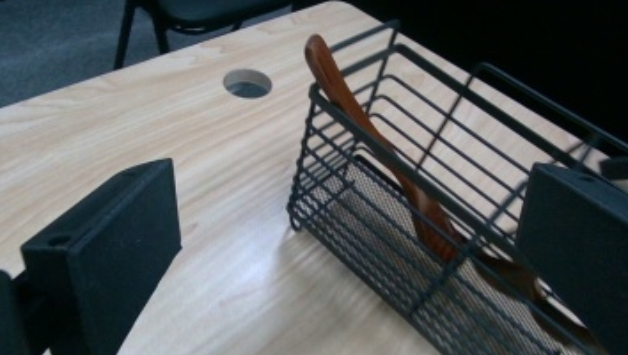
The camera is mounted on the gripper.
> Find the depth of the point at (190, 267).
about 255 mm
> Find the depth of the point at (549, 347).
about 263 mm
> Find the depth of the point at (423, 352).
about 248 mm
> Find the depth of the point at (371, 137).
about 174 mm
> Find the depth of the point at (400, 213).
about 314 mm
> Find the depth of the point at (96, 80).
about 354 mm
